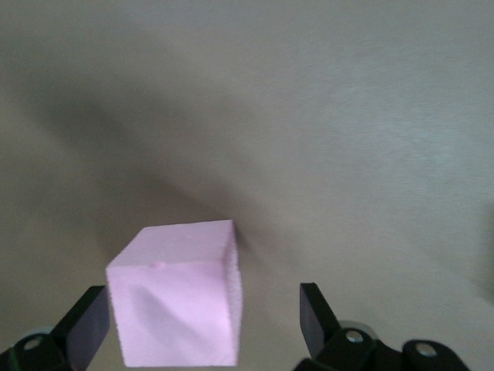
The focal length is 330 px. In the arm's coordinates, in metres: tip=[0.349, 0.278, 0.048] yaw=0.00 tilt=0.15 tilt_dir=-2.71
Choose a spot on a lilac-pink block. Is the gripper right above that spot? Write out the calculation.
Lilac-pink block: at (174, 282)
Spot straight below the gripper: (204, 288)
Gap right in the picture: about -0.014 m
Gap up in the picture: about 0.004 m
Picture right, in the arm's axes = (cos(yaw), sin(yaw)) = (cos(0.00), sin(0.00)) = (1.000, 0.000)
Picture up, in the arm's axes = (-sin(yaw), cos(yaw)) = (0.000, 1.000)
Move = gap right * picture right + gap up * picture up = -0.014 * (1.000, 0.000) + 0.004 * (0.000, 1.000) = (-0.014, 0.004) m
Target = tip + move = (0.349, 0.278) + (-0.014, 0.004) = (0.335, 0.282) m
Distance to move = sqrt((-0.014)^2 + 0.004^2) = 0.015 m
Lined up (within 0.02 m)? 0.015 < 0.02, so yes
